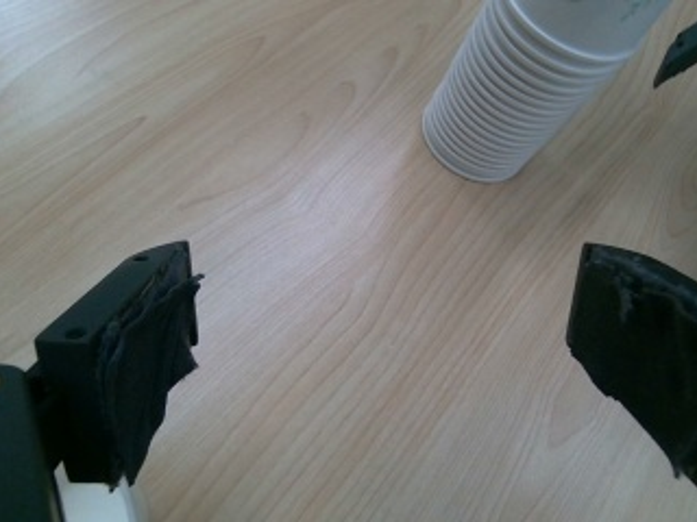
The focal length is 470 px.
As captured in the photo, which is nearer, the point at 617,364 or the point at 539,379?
the point at 617,364

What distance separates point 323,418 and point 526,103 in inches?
7.21

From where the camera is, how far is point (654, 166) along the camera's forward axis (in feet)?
1.115

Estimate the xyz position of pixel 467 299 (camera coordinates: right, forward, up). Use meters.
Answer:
(0.066, 0.264, -0.021)

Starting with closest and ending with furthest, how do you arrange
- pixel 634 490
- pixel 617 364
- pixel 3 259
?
1. pixel 617 364
2. pixel 3 259
3. pixel 634 490

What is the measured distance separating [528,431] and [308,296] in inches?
5.17

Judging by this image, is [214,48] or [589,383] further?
[214,48]

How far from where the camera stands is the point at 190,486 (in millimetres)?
199

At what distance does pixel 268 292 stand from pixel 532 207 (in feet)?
0.573

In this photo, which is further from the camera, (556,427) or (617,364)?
(556,427)

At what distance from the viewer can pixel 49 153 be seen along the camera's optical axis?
24.3 cm

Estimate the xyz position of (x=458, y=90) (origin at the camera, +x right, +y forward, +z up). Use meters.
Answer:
(0.060, 0.260, 0.094)

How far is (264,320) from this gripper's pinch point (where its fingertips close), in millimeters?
132

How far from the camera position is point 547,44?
0.686 ft

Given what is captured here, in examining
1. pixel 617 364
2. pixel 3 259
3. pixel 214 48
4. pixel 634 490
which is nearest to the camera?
pixel 617 364

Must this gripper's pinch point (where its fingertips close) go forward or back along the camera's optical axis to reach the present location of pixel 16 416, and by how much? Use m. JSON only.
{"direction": "back", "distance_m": 0.055}

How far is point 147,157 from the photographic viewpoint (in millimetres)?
255

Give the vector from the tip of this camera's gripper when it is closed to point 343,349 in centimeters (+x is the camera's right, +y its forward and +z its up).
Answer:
(-0.9, 12.4, -3.7)

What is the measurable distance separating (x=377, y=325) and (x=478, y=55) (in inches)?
5.74

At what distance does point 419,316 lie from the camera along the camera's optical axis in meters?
0.254

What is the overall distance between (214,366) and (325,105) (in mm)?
173

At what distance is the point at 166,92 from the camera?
0.898 ft

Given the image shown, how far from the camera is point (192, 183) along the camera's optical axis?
254 millimetres

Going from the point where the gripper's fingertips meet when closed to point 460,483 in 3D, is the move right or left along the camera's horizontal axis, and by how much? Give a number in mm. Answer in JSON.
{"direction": "right", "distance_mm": 47}

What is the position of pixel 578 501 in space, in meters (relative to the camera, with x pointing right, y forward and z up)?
(0.113, 0.234, -0.118)

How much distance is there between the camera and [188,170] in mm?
257

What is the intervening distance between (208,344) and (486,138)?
18.4 cm
